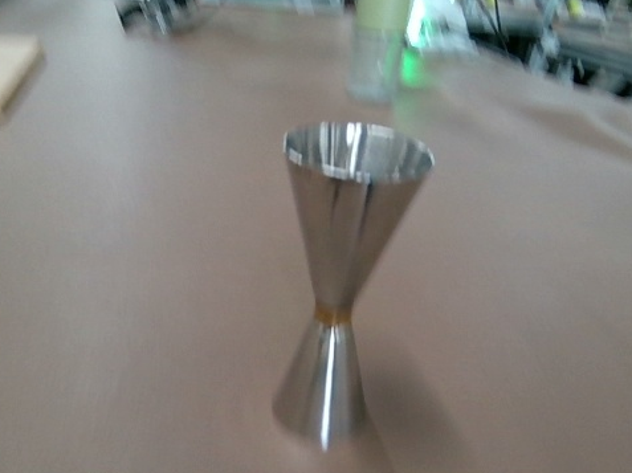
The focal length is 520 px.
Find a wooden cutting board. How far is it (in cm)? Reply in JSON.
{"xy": [8, 58], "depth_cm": 64.9}
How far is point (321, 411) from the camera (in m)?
0.204
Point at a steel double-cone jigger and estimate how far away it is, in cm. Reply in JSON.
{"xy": [358, 162], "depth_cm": 17.0}
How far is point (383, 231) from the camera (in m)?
0.156
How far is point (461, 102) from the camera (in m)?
0.729
